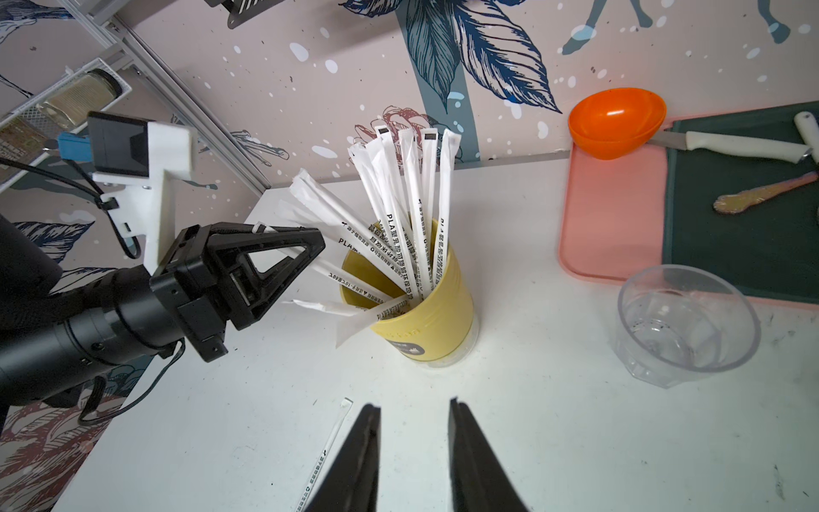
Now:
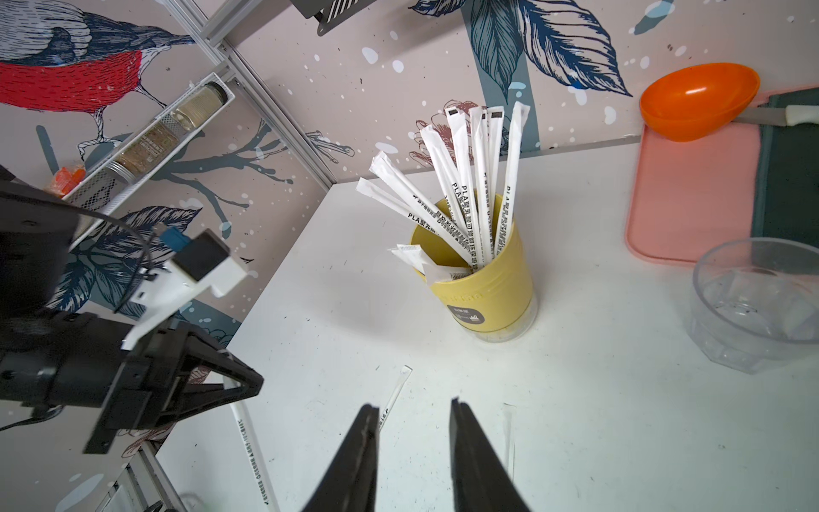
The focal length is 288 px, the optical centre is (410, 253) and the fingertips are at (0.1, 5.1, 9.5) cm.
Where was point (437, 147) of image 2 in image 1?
[369, 168]
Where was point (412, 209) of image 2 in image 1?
[342, 235]
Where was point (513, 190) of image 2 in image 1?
[446, 221]
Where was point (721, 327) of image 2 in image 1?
[640, 352]
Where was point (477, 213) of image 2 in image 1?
[413, 240]
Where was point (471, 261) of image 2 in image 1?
[406, 290]
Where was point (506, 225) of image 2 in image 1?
[442, 256]
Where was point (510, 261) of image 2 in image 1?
[447, 294]
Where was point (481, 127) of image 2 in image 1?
[413, 151]
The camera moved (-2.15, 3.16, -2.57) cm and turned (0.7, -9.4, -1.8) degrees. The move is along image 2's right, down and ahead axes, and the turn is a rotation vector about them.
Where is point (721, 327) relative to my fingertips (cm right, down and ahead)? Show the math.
In image 1: (640, 352)
Lens distortion: small
With the camera's turn undone = (640, 352) rotated by (-0.7, 9.4, 1.8) degrees = (727, 382)
Disparity in y = 382 − 327 = 55 px
Pixels from centre = 382 − 253 = 129 px
Depth = (focal length × move down − pixels from centre × move ahead) ÷ disparity = (288 × 3.16 − 129 × (-2.57)) ÷ 55 = (910.08 − (-331.53)) ÷ 55 = 1241.61 ÷ 55 = 22.6 cm
Right of the camera ≈ 24.5 cm
Down from the camera ≈ 5.4 cm
From the fingertips = (right, down, depth) − fingertips = (24.5, 5.4, 22.6) − (0.1, 5.1, 9.5) = (24.4, 0.3, 13.1) cm
Is that point where the fingertips would close? no
